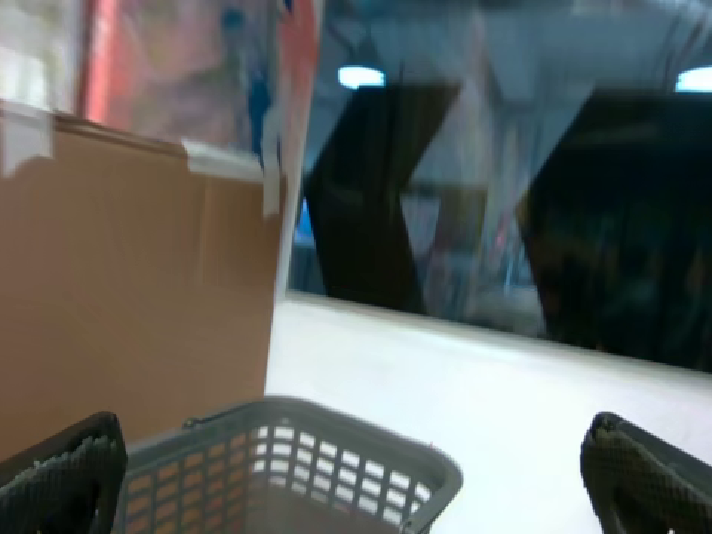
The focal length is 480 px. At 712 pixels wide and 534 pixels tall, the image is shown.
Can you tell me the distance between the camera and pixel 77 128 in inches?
20.52

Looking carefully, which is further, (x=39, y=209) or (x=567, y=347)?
(x=567, y=347)

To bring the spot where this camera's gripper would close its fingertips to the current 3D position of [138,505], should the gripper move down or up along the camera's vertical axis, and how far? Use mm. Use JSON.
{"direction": "down", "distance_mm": 213}

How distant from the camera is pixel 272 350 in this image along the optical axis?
96.4 cm

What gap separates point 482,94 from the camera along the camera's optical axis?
2.673ft

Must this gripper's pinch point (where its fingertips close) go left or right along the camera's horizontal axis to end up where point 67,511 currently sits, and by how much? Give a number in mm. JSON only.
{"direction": "left", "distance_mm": 47}

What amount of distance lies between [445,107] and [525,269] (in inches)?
12.21

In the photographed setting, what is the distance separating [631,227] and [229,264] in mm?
636

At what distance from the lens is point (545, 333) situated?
0.795 m

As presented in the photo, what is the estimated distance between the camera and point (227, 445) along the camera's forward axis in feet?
1.959

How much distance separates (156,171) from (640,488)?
0.647 metres

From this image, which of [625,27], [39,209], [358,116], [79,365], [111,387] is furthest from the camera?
[358,116]

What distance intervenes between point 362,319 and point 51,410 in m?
0.504

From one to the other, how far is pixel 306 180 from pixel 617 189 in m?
0.544

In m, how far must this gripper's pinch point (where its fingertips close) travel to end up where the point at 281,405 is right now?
0.595

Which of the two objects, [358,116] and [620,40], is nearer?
[620,40]

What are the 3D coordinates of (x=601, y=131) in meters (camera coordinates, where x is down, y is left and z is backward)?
(-0.212, -0.382, -0.751)

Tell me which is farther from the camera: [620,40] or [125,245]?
[620,40]

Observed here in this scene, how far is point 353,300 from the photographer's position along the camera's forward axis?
0.922m

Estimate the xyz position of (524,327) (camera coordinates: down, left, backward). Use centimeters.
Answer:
(10.0, -28.1, -80.7)

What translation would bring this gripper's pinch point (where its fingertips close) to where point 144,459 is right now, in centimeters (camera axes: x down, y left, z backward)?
(16.5, 21.7, -39.7)

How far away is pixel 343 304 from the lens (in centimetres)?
92.1

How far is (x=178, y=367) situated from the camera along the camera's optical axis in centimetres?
72.6

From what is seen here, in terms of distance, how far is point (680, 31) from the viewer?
2.318ft

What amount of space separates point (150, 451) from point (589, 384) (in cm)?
62.4

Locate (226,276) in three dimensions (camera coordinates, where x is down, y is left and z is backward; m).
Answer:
(0.016, 0.213, -0.787)

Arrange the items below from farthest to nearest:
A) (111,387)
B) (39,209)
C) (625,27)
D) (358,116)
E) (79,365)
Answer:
1. (358,116)
2. (625,27)
3. (111,387)
4. (79,365)
5. (39,209)
